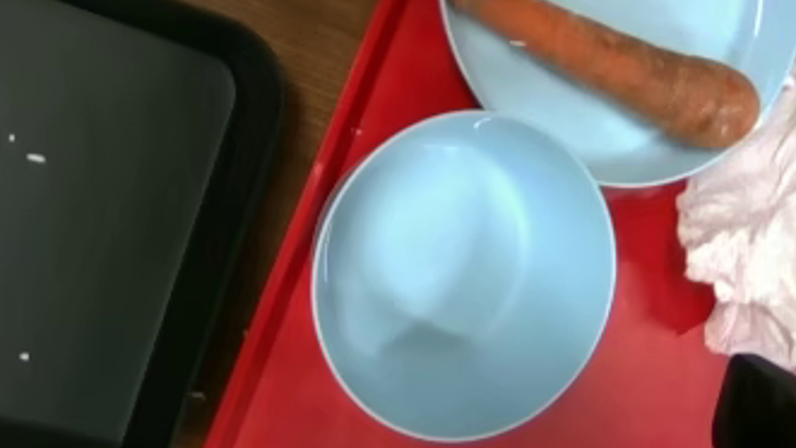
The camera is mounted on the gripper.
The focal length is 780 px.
Suppose someone pokes the carrot at (x=684, y=92) so it slides right in the picture; does it go toward the centre or away from the centre of the frame?
away from the centre
If the gripper closed right now aiming at the carrot at (x=684, y=92), on which side of the gripper, from the camera's view, would the carrot at (x=684, y=92) be left behind, right or left?
right
